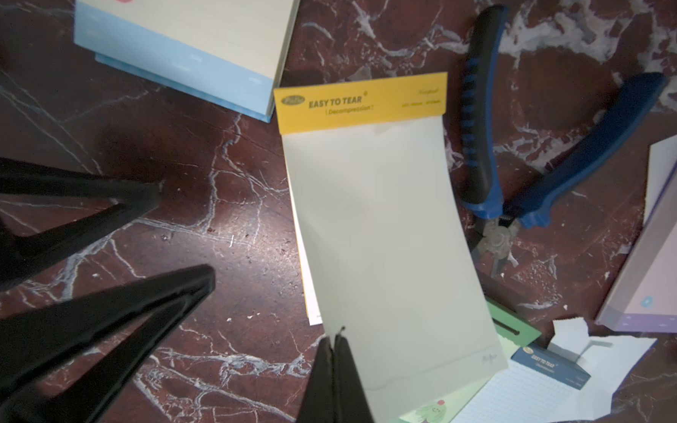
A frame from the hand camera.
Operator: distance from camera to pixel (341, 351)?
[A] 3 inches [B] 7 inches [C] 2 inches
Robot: A
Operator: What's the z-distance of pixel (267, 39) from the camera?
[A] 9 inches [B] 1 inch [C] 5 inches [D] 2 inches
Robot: C
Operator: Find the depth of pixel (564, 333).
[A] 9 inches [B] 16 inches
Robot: A
